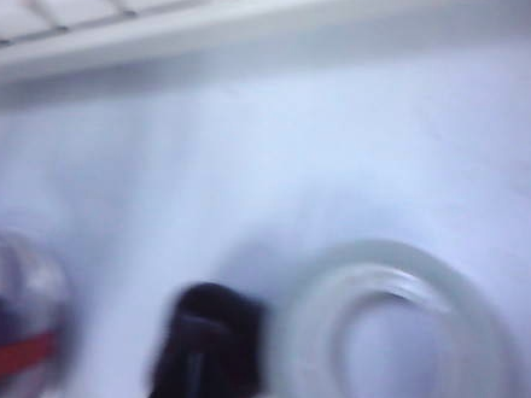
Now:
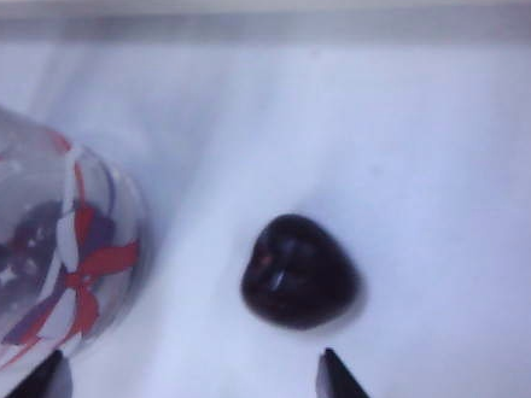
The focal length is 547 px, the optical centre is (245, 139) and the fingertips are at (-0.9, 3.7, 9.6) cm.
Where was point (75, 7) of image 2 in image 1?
out of view
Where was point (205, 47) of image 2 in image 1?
[121, 100]
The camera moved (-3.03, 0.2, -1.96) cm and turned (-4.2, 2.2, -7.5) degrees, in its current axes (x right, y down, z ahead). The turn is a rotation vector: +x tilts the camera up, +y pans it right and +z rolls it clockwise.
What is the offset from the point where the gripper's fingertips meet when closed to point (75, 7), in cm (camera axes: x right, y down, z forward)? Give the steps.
Same point in image 1: out of view, so can't triangulate
Estimated depth ≈ 19.1 cm
Right of the camera = (x - centre x) · depth / focal length = (75 - 245) · 19.1 / 547 = -5.9 cm
Down from the camera = (y - centre y) · depth / focal length = (7 - 139) · 19.1 / 547 = -4.6 cm
Offset = (right, down, depth) - fingertips = (-5.9, -4.6, 19.1) - (-0.9, 3.7, 9.6) = (-5.0, -8.3, 9.5) cm
Between the fingers? no
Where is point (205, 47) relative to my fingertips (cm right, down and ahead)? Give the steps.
Same point in image 1: (121, 100)
Lens distortion: small
With the camera's turn undone = (121, 100) rotated by (4.2, -2.2, 7.5) degrees = (106, 41)
Disparity in x = 106 - 205 = -99 px
Pixels from centre = 106 - 245 = -139 px
Depth = (focal length · move right - pixels from centre · move ahead) / disparity = (547 · (-3.03) - (-139) · (-1.96)) / (-99) = (-1657.41 - 272.44) / (-99) = -1929.85 / (-99) = 19.5 cm
Right of the camera = (x - centre x) · depth / focal length = (205 - 245) · 19.5 / 547 = -1.4 cm
Down from the camera = (y - centre y) · depth / focal length = (47 - 139) · 19.5 / 547 = -3.3 cm
Offset = (right, down, depth) - fingertips = (-1.4, -3.3, 19.5) - (-0.9, 3.7, 9.6) = (-0.5, -7.0, 9.9) cm
Between the fingers? no
